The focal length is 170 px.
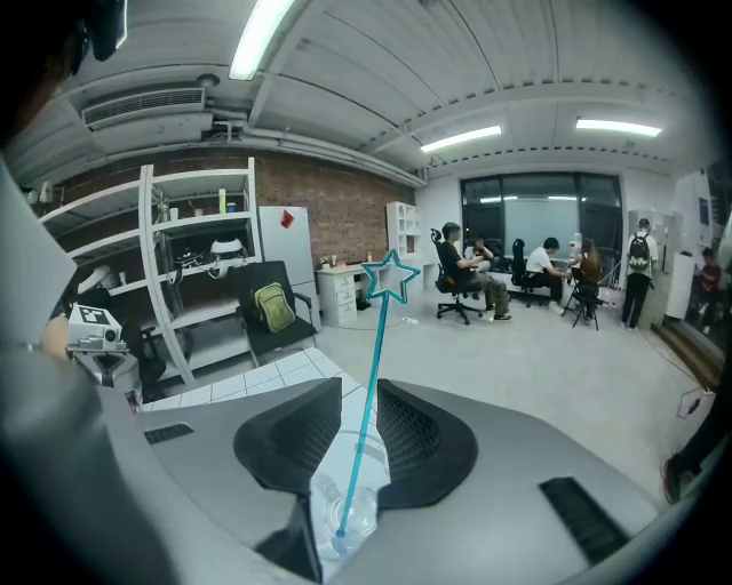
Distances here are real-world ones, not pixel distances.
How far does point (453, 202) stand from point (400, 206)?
1.279 metres

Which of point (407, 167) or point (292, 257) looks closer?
point (292, 257)

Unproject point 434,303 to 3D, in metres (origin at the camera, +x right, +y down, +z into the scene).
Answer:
(1.149, 0.182, 2.772)

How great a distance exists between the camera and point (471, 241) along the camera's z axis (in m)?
3.375

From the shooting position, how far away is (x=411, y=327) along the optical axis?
6.755 feet

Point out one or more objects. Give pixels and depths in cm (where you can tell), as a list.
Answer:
- stick (371, 390)
- star (389, 278): 288.3 cm
- cup (344, 518)

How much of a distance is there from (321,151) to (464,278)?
8.153 ft

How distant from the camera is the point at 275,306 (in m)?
1.194

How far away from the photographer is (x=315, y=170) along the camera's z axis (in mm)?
2192

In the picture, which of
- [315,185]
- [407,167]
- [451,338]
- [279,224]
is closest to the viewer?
[279,224]

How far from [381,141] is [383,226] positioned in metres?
1.555

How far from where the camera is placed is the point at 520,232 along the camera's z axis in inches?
103.56

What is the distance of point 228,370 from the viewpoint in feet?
4.428

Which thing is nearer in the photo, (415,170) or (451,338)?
(451,338)

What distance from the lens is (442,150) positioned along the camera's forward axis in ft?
8.251

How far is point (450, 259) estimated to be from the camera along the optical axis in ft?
6.181

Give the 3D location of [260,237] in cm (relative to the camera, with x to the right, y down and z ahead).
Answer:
(-100.5, -53.0, 145.3)

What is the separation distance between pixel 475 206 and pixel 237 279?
429.6 centimetres
